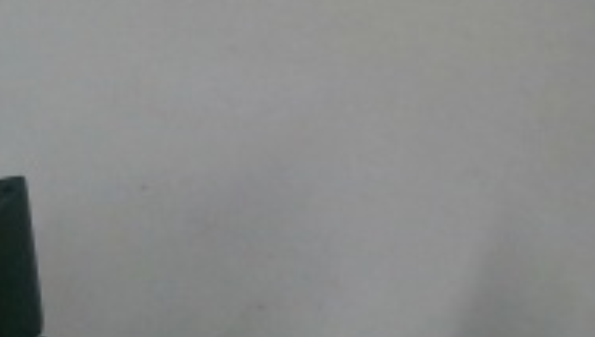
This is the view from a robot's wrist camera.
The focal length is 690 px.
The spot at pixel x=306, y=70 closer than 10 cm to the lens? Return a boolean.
False
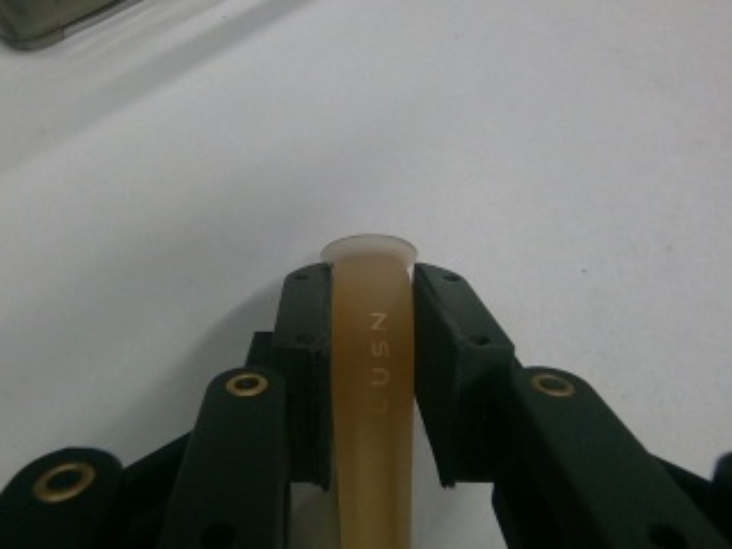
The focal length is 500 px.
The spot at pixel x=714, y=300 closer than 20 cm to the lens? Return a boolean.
True
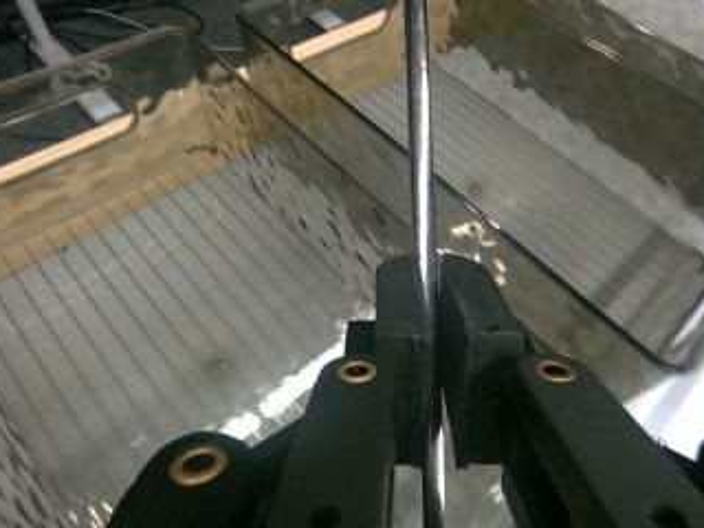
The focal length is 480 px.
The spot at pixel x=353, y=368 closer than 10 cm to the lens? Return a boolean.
True
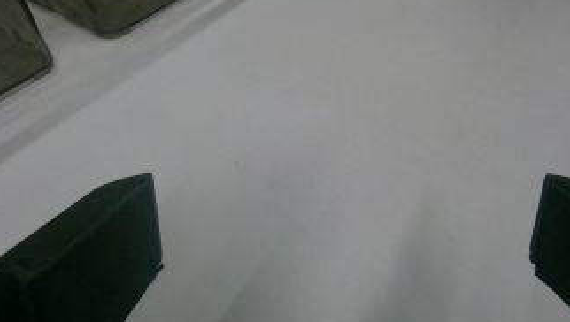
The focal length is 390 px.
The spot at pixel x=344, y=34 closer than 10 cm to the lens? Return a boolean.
False
